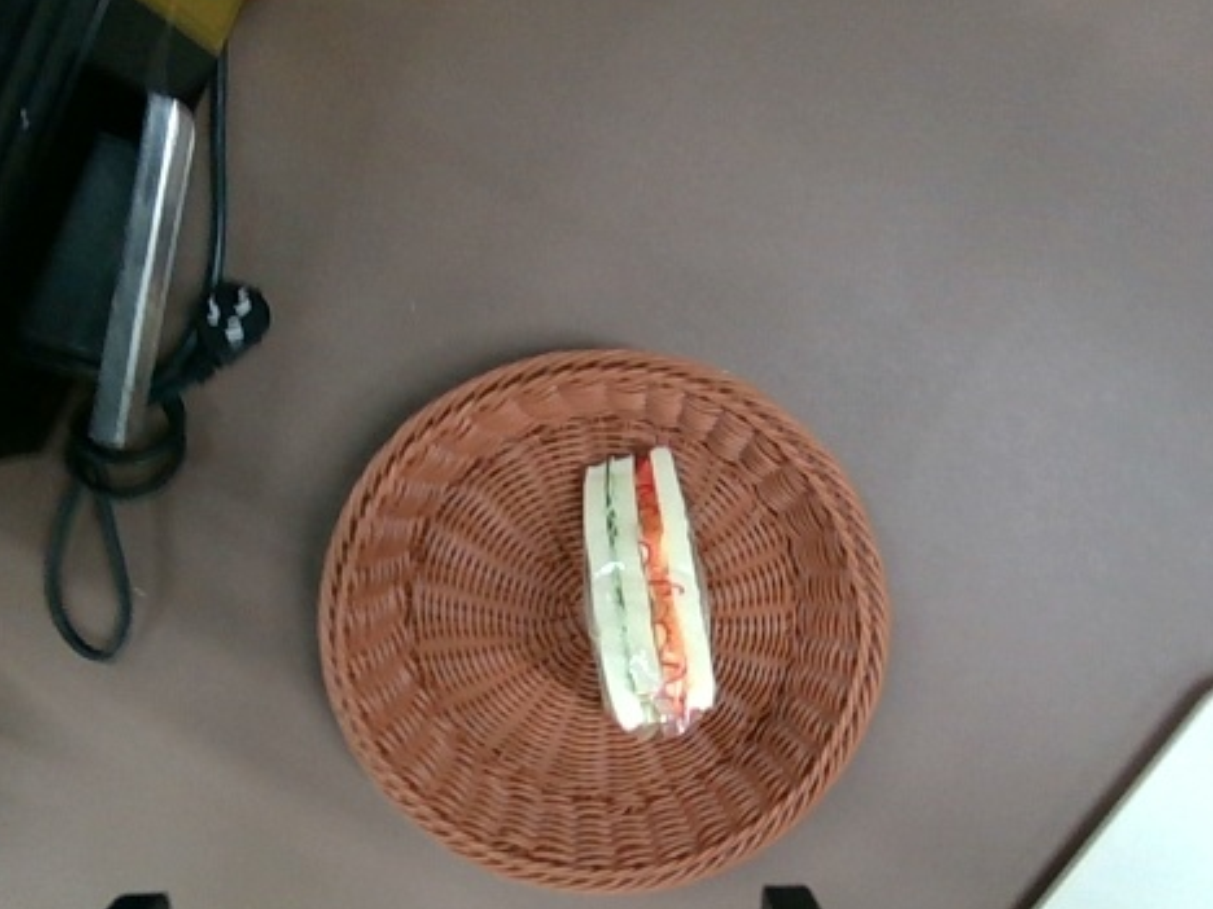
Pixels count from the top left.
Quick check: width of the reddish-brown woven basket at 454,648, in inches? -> 11.5 in
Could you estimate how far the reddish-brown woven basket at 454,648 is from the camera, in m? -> 0.568 m
